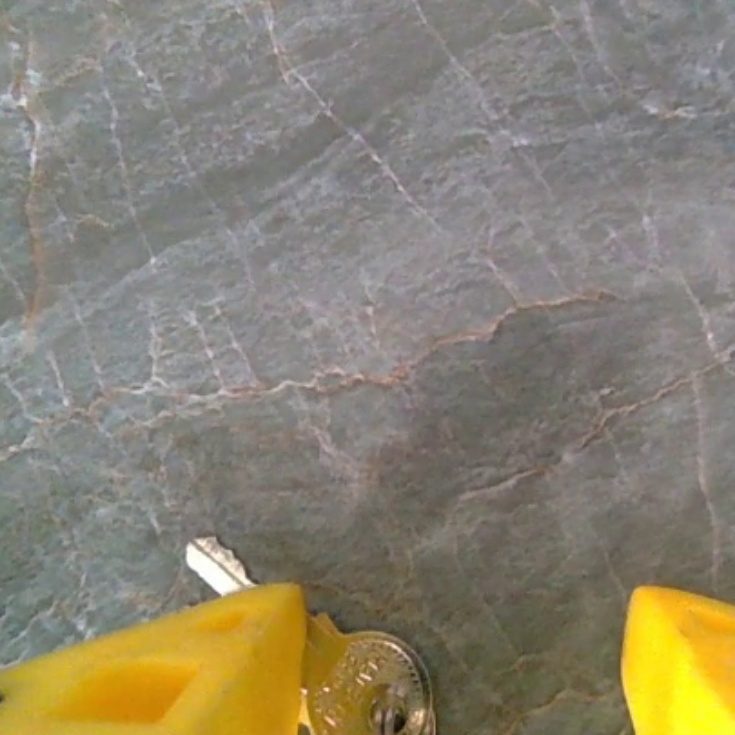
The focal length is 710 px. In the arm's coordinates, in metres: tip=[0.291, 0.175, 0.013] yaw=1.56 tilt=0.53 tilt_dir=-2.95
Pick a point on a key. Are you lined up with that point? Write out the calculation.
Key: pixel (354, 686)
Going straight down, the gripper lands at: (470, 617)
Offset right in the image ≈ -0.016 m
Offset up in the image ≈ -0.010 m
Image right, in the arm's axes = (cos(yaw), sin(yaw)) = (cos(1.56), sin(1.56)) = (0.011, 1.000)
Image up, in the arm's axes = (-sin(yaw), cos(yaw)) = (-1.000, 0.011)
Move = offset right · image right + offset up · image up = -0.016 · (0.011, 1.000) + (-0.010) · (-1.000, 0.011) = (0.010, -0.016) m
New position = tip + move = (0.291, 0.175) + (0.010, -0.016) = (0.301, 0.159) m
Length of the move = √(0.010² + (-0.016)²) = 0.019 m
Lined up (within 0.02 m)? 0.019 < 0.02, so yes
